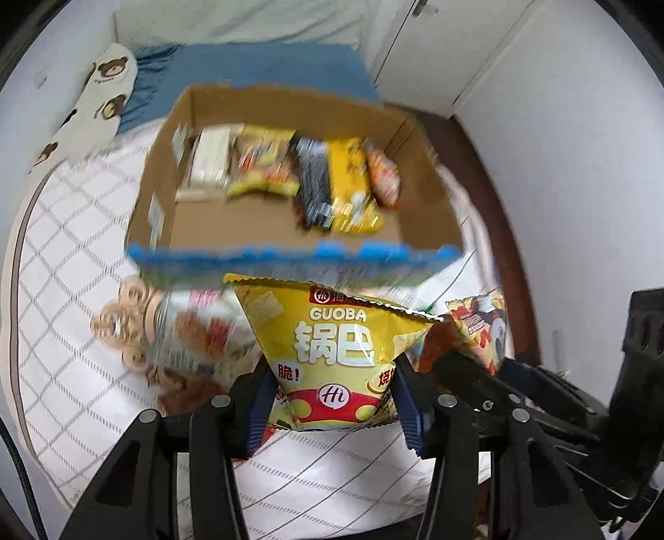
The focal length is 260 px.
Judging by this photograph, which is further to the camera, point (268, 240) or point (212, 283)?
point (268, 240)

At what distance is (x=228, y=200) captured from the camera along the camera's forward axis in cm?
31.7

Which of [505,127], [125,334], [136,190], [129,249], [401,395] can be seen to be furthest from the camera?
[505,127]

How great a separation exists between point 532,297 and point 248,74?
2.182 m

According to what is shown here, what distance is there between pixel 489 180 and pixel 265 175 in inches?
80.66

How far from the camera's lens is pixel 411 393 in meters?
0.085

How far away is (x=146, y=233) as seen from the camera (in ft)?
0.645

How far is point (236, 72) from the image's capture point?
87.1cm

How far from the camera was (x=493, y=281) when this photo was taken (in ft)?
1.458

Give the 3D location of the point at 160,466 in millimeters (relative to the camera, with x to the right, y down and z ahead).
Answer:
(-53, 59, 48)

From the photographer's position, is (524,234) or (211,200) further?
(524,234)

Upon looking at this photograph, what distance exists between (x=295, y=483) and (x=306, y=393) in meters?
0.273

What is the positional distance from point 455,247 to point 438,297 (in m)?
0.106

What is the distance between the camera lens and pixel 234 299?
287 millimetres

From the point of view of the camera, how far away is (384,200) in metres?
0.373

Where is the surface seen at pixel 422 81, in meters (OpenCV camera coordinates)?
(0.708, -1.488, 1.544)

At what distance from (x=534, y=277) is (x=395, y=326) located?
193.6cm

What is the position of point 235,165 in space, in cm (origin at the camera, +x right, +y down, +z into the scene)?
(-13.1, -14.4, 31.7)

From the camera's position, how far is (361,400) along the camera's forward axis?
3.79 inches

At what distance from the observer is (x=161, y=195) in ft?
0.753

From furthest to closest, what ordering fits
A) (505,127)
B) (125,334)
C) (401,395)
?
(505,127) > (125,334) > (401,395)

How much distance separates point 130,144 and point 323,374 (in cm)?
46.7

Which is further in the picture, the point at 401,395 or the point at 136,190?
the point at 136,190
